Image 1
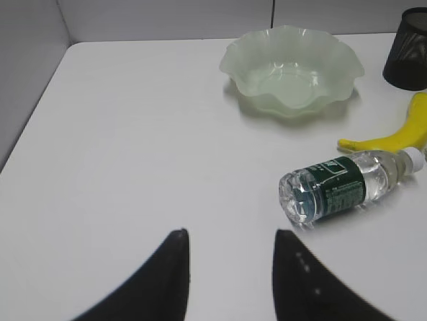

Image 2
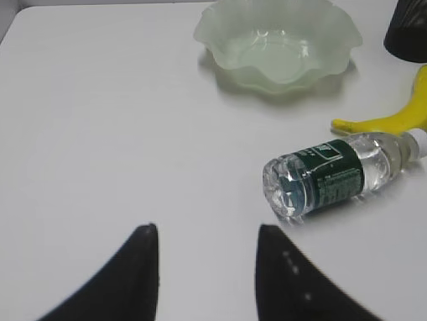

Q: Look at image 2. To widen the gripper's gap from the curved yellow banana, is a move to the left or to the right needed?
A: left
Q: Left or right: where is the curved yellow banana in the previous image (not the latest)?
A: right
